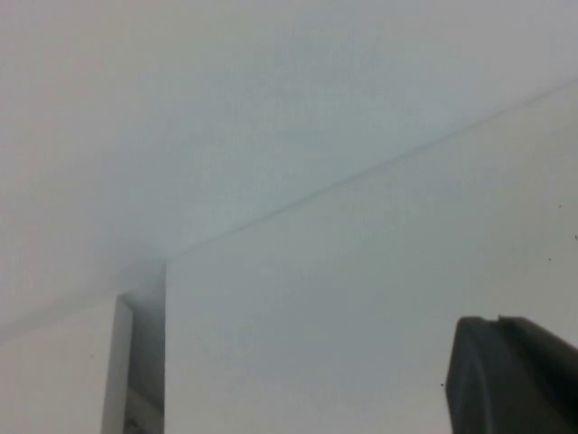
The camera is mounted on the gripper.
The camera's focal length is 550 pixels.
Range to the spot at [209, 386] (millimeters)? about 492 millimeters
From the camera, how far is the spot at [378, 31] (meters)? about 0.491 meters
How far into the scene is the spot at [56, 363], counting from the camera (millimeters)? about 606 millimeters
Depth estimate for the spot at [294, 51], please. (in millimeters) about 491 millimeters
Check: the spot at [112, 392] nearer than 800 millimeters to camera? yes
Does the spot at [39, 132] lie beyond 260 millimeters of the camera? yes
